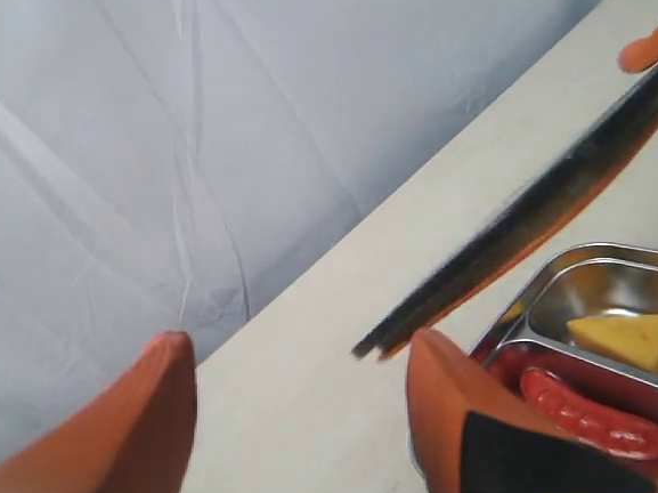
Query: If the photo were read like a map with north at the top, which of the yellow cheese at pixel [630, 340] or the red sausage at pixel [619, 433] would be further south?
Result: the red sausage
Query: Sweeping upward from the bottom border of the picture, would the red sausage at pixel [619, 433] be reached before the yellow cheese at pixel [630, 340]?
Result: yes
